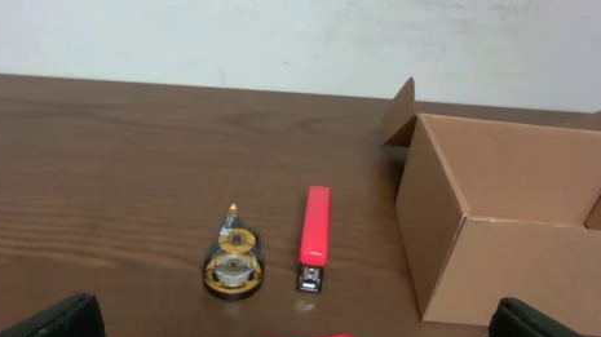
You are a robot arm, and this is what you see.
Operator: Along the viewing direction, how far away is point (182, 191)?
Robot: roughly 39.8 cm
Operator: Does the camera see point (367, 328) from a shorter distance than point (222, 29)?
Robot: yes
Operator: Between point (590, 292) and point (375, 183), which is nearer the lens?
Robot: point (590, 292)
Operator: Estimate how far from the lens point (526, 48) is.
Robot: roughly 59.0 cm
Operator: How far away does point (287, 307) sit from the point where this was shot?
Robot: roughly 29.8 cm
Operator: distance from point (590, 292) to point (287, 307)?
Robot: roughly 19.9 cm
